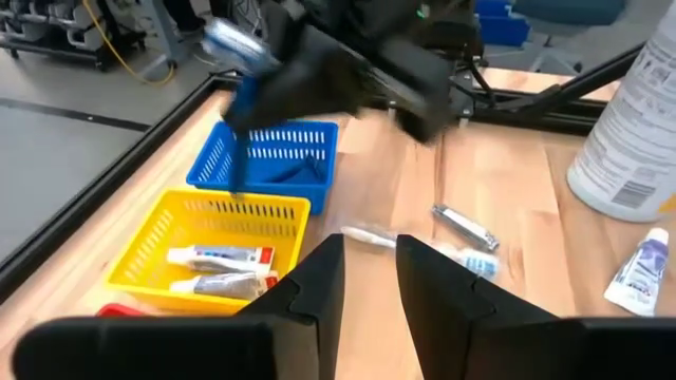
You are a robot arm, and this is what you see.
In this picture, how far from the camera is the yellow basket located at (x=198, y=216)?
36.3 cm.
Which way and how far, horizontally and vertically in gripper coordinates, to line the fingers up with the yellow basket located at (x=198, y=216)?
16.3 cm to the left, 9.2 cm down.
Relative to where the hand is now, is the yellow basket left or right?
Left.
